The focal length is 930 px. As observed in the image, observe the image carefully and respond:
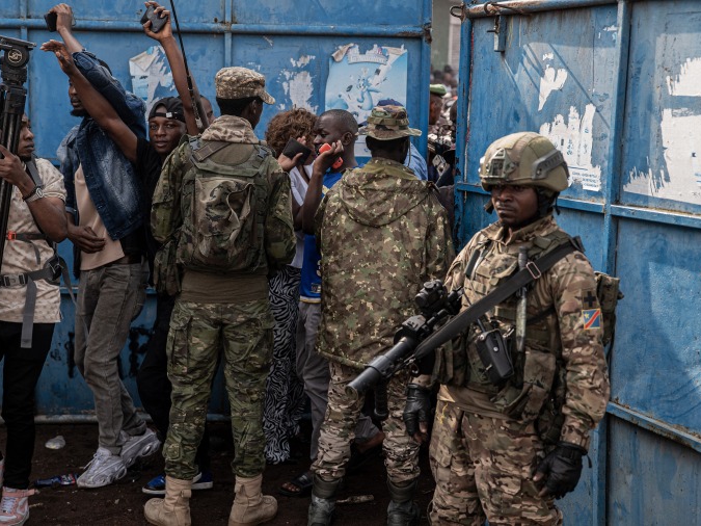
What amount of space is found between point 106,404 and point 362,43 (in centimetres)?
278

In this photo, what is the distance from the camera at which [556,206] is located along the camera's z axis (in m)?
3.53

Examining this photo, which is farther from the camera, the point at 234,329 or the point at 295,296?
the point at 295,296

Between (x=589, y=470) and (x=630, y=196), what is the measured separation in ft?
4.09

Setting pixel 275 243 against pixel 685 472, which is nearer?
pixel 685 472

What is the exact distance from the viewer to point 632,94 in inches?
153

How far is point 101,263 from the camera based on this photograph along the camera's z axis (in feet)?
17.3

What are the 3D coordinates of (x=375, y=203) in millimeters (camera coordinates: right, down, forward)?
(124, -296, 4629)

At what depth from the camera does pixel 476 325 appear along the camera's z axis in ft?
11.4

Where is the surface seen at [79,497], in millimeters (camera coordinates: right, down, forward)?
(-1529, 1321, 5270)

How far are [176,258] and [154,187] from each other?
62 cm

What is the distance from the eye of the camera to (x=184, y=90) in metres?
5.14

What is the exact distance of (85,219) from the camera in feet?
17.4

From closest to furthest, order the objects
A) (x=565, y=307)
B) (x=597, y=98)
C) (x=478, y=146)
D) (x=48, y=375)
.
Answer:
1. (x=565, y=307)
2. (x=597, y=98)
3. (x=478, y=146)
4. (x=48, y=375)

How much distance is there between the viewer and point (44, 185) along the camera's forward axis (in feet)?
15.6

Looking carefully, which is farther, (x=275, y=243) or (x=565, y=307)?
(x=275, y=243)

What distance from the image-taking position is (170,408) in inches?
194

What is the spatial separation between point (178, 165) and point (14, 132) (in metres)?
0.78

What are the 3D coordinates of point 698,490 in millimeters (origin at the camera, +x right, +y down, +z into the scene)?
(1346, 878, 3608)

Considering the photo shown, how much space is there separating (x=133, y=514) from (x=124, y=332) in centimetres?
103

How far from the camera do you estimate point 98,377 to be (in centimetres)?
538

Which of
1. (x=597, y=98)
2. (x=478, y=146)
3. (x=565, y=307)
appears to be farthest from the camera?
(x=478, y=146)

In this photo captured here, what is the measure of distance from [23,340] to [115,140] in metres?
1.22
